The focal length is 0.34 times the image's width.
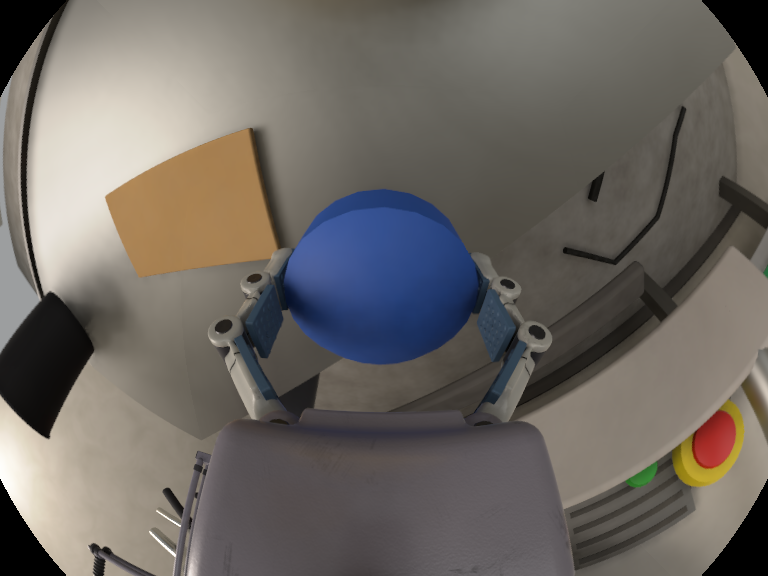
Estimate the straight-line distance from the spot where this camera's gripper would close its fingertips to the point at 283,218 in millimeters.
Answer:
123

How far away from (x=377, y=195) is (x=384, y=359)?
0.078 m

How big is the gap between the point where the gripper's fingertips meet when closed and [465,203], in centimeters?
11.4

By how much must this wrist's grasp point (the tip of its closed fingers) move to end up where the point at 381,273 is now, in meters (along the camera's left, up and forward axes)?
(-0.001, -0.003, -0.043)

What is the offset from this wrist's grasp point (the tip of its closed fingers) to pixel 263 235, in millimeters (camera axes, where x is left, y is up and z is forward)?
(106, 38, 70)

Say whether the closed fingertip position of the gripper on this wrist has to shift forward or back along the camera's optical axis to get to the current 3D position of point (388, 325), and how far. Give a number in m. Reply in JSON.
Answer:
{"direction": "back", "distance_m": 0.035}

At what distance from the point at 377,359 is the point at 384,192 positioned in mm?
80

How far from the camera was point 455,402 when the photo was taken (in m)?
0.464

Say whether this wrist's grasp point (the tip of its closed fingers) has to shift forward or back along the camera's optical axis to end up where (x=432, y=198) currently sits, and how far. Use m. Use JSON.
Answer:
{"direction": "forward", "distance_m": 0.062}

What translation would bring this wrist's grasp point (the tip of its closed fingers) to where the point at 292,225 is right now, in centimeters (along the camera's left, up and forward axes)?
(7.9, 4.6, 7.4)

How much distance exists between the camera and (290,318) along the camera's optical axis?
0.280 metres

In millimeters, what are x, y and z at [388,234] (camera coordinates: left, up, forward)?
(-2, 20, 95)

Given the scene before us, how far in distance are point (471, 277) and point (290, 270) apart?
0.268 ft

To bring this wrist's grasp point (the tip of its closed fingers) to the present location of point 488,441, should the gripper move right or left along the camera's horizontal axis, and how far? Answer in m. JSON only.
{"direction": "right", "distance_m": 0.023}

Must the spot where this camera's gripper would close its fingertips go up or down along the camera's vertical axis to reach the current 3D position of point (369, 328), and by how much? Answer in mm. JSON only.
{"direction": "down", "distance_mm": 26}

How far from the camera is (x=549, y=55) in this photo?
0.117 m

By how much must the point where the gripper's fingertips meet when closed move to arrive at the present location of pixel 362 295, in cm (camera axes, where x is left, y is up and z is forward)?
(0.7, -1.2, -4.0)

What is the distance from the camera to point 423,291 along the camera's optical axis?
3.98 inches

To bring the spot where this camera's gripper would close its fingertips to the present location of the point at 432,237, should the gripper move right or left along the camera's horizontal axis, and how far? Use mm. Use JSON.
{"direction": "right", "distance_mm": 20}

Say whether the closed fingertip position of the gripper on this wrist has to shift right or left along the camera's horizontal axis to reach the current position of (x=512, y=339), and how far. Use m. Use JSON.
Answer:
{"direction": "right", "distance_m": 0.057}
